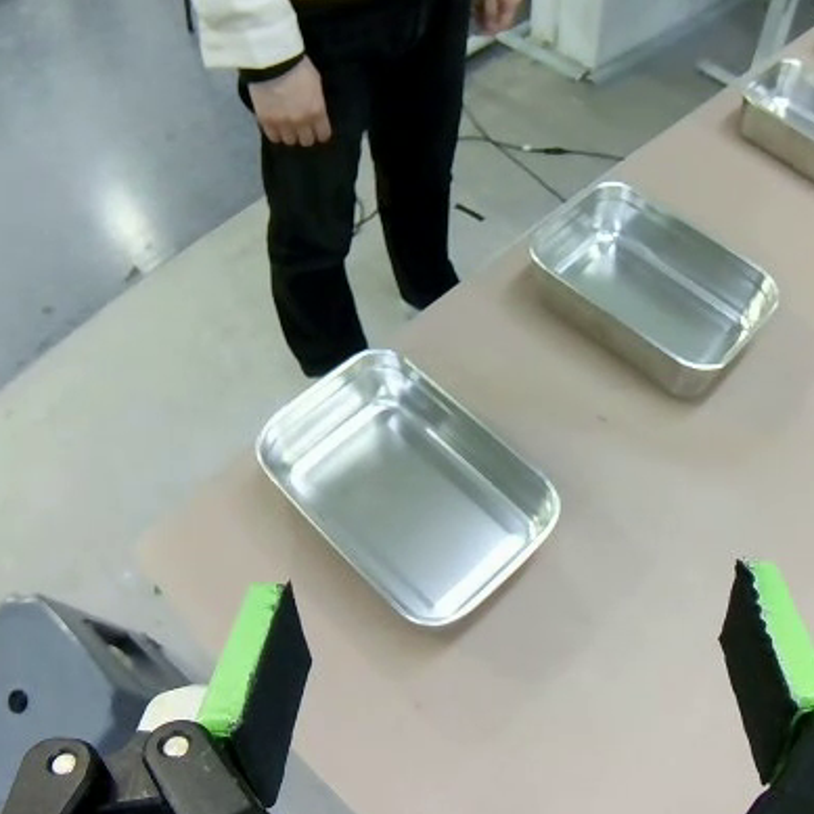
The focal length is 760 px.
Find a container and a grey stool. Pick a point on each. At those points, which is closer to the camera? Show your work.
Container: pixel (674, 302), depth ≈ 61.7 cm
Grey stool: pixel (42, 672), depth ≈ 86.1 cm
Compare the depths: 61.7 < 86.1
Closer: container
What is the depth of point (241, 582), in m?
0.49
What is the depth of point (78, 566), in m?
1.43
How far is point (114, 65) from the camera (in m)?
2.39
